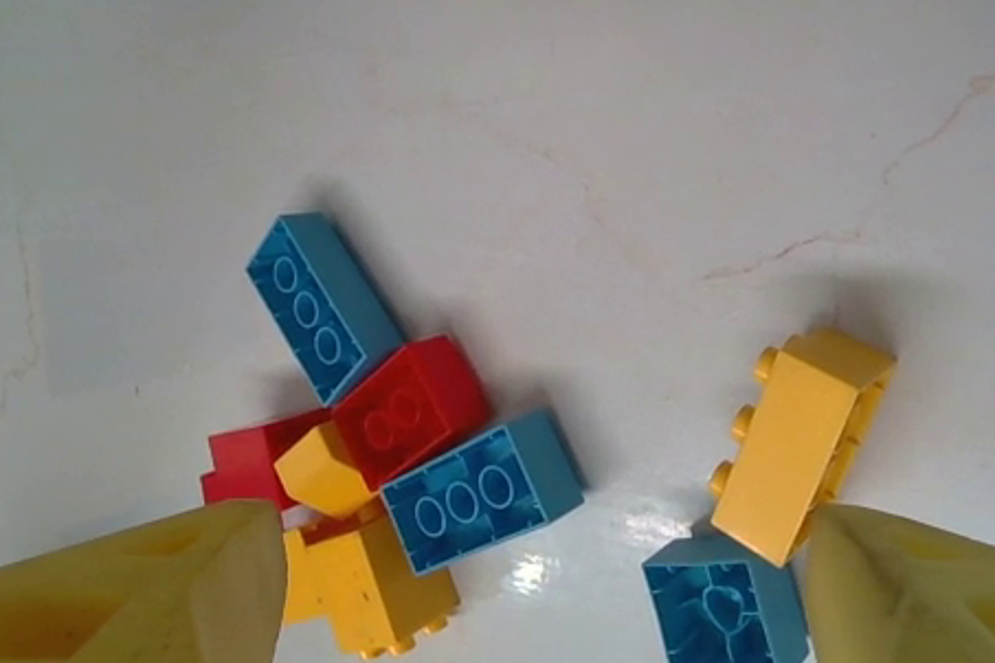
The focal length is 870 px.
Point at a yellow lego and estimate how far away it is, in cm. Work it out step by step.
Position in the image: (824, 385)
Edges: (745, 545), (840, 335)
Size in pixels = sqrt((840 - 745)**2 + (545 - 335)**2) = 230 px
Real size ~ 5.4 cm
Distance = focal length * real size / size in pixels = 870 * 5.4 / 230 = 20.4 cm
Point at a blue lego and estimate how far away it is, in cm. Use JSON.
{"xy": [730, 615], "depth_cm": 22.4}
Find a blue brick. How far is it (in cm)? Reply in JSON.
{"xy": [315, 290], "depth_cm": 30.5}
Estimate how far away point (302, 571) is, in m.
0.305
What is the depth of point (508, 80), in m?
0.270
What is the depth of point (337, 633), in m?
0.296
